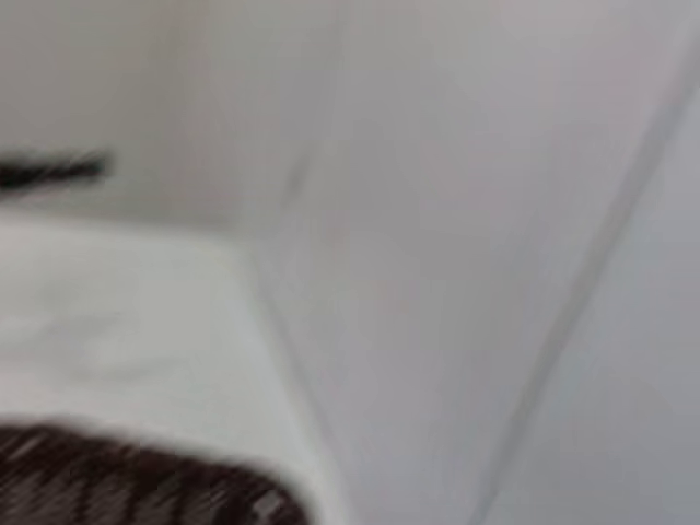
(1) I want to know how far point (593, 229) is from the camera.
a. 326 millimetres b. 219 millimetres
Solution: a
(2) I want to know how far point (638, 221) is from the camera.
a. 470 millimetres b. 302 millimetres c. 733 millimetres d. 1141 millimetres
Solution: b
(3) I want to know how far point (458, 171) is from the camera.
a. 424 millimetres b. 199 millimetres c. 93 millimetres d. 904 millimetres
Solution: a
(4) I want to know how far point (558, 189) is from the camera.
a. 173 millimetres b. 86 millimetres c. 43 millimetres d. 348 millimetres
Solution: d
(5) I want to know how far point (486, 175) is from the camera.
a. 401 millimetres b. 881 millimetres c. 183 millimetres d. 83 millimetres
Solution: a
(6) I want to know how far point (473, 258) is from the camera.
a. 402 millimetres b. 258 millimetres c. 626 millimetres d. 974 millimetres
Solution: a
